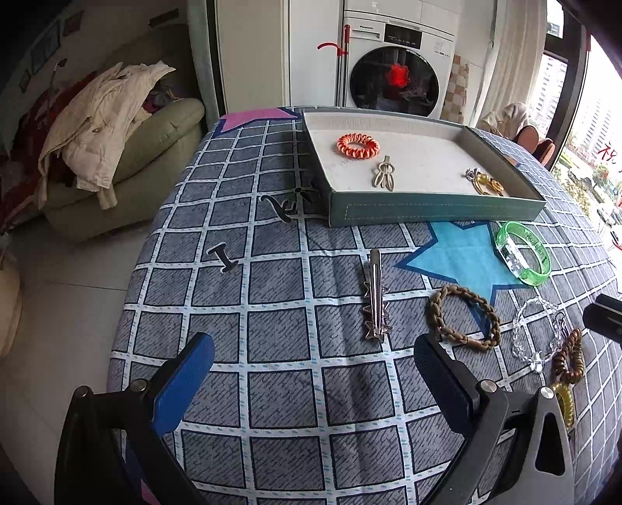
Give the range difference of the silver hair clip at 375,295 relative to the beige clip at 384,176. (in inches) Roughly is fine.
-3
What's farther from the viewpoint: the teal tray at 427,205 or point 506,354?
teal tray at 427,205
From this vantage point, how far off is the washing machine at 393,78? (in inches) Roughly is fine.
36
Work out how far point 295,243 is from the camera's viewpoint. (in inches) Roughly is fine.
7
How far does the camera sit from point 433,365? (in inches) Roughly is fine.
3
